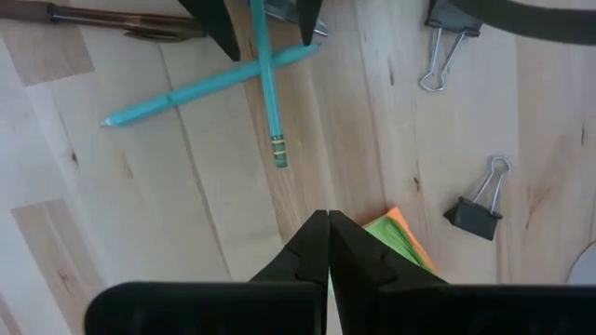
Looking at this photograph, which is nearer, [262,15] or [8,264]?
[262,15]

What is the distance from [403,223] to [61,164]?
237mm

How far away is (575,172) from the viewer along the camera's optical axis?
21.6cm

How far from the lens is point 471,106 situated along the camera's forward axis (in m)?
0.20

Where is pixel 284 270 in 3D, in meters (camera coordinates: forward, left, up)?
(0.063, 0.003, -0.021)

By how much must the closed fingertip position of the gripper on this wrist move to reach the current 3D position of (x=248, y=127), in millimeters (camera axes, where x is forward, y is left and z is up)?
(90, 44, 46)

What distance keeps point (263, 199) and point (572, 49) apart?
0.23 meters

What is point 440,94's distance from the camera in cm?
19.8

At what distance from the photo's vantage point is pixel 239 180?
0.683ft

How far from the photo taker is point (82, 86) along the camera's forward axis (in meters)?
0.19

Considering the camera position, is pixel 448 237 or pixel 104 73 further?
pixel 448 237

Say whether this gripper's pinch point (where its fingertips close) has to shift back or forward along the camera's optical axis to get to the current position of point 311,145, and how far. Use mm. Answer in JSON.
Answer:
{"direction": "forward", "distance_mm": 95}

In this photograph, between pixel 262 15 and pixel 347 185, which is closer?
pixel 262 15

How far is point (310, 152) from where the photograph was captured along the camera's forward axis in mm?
205

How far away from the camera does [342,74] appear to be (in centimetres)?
19.3

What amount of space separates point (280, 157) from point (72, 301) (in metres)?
0.20

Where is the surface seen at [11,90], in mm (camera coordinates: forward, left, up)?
(188, 180, 49)

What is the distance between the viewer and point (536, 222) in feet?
0.74

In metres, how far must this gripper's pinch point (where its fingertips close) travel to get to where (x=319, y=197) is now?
0.10

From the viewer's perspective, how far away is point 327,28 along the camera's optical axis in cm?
18.5

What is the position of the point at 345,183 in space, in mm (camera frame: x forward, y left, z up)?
(212, -32, -10)

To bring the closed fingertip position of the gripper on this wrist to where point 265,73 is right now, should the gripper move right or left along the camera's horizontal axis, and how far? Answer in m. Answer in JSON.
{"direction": "left", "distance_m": 0.031}

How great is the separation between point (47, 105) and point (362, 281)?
0.22 m

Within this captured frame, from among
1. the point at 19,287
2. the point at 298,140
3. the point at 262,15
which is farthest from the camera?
the point at 19,287

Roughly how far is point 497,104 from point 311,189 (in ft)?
0.45

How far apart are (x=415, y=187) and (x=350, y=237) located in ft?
0.49

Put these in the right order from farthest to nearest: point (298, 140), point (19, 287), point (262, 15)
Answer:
point (19, 287)
point (298, 140)
point (262, 15)
